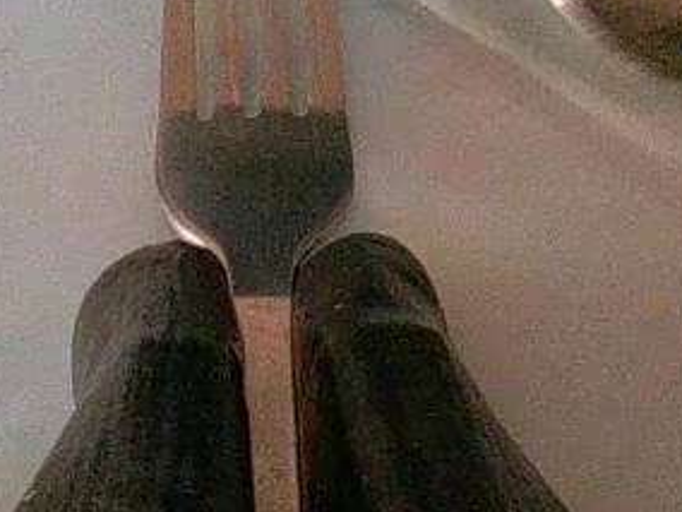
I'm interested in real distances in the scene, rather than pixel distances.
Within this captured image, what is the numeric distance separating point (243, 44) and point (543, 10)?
0.037 m

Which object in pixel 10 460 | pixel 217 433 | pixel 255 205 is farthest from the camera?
pixel 255 205

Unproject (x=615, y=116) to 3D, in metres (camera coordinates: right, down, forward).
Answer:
(0.031, -0.016, 0.117)

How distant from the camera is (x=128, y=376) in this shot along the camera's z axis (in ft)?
0.243

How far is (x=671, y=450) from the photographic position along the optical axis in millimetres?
98

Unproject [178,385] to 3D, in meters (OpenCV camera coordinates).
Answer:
(-0.012, 0.010, 0.072)

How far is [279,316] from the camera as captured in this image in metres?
0.108

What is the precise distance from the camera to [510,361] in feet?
0.336

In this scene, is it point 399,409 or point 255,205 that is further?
point 255,205

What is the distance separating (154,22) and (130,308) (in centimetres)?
5.2

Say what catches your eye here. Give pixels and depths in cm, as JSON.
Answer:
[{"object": "metal fork", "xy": [255, 171], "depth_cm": 11.8}]

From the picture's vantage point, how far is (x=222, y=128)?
0.120m

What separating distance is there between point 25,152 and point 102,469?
63mm

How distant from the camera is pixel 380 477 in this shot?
6.6 cm

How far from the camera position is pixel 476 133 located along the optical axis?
0.117 m

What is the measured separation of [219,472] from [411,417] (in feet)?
0.046

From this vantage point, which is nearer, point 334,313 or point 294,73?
point 334,313

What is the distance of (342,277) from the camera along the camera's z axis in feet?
0.308
